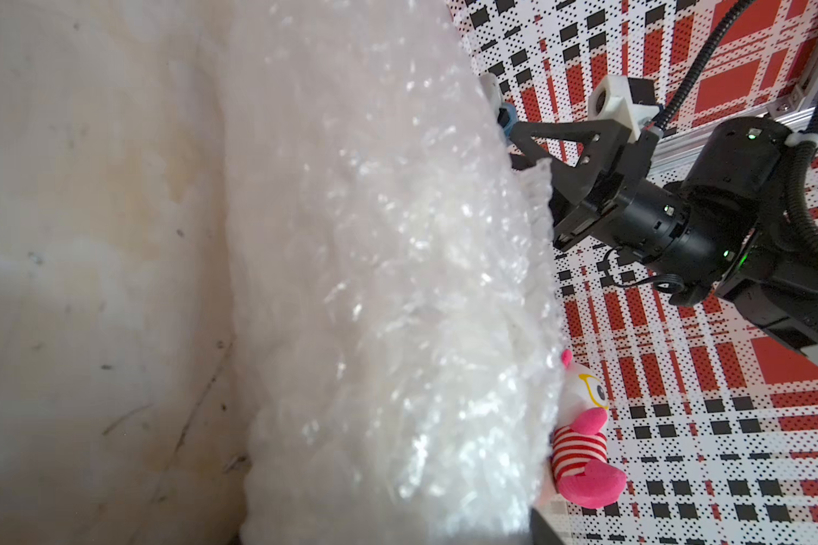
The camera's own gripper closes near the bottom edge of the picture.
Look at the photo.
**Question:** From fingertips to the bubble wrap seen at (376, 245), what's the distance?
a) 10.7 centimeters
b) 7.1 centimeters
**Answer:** b

